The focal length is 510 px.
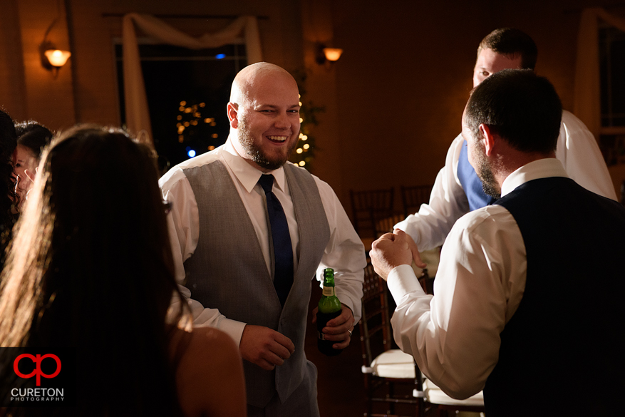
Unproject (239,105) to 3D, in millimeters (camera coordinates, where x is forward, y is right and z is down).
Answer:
(1851, -265, -376)

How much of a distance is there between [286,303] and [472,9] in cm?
803

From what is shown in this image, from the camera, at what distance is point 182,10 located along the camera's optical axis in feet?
22.4

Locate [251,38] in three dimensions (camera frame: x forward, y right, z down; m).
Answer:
(7.01, -0.83, -2.34)

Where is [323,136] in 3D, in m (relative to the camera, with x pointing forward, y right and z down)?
(7.43, 0.17, -1.05)

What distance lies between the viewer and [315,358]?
4012 mm

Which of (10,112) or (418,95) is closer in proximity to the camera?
(10,112)

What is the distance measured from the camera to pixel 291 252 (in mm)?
1746

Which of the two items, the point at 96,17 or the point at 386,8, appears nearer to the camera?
the point at 96,17

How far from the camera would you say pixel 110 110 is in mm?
6609

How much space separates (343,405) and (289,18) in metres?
5.68

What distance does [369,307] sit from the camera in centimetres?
550

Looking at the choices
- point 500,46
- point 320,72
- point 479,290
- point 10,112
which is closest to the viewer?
point 479,290

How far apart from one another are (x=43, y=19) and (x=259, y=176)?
5677 millimetres

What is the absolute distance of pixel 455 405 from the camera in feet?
7.38

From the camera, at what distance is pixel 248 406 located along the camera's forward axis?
168 centimetres

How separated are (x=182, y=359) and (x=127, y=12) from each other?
675 cm

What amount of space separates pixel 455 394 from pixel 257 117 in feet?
3.60

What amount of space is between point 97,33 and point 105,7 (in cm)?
35

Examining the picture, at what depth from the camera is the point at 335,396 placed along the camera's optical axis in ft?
11.3

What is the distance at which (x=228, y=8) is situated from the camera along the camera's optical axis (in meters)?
7.01

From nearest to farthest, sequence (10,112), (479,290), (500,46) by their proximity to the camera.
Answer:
(479,290) < (500,46) < (10,112)
